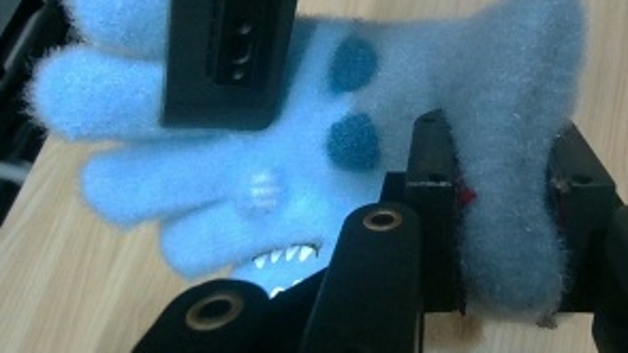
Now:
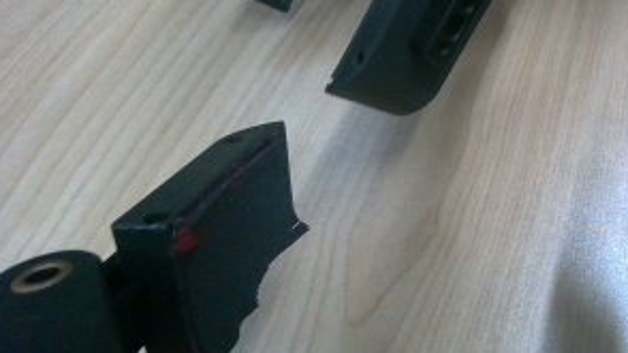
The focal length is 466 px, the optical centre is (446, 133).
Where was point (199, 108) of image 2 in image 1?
hidden
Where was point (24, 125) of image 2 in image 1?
hidden
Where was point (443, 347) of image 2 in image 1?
out of view
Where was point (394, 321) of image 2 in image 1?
out of view
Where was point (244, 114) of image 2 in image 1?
hidden
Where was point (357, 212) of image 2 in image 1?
out of view
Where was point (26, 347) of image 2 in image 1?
on the gripper
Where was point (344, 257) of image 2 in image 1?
out of view
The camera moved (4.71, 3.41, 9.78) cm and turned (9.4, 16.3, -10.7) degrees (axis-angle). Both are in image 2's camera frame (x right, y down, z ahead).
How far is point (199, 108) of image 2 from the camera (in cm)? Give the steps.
Match in image 1: hidden, so can't triangulate
Estimated depth ≈ 15.4 cm
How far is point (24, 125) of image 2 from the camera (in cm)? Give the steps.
Match in image 1: hidden, so can't triangulate
Estimated depth ≈ 15.1 cm
